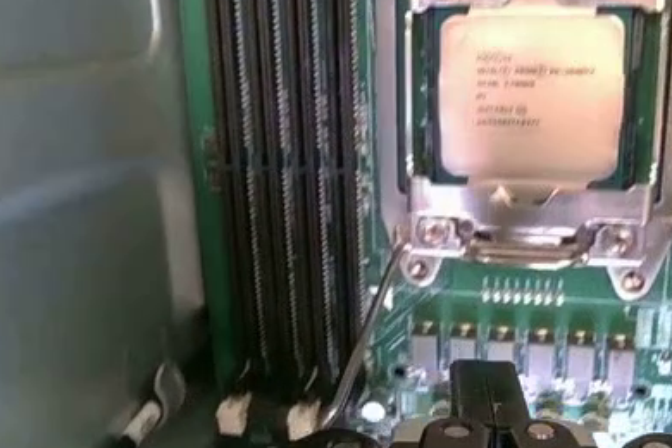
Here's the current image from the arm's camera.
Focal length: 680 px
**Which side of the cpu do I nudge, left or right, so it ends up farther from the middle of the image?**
left

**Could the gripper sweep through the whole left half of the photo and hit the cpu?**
no

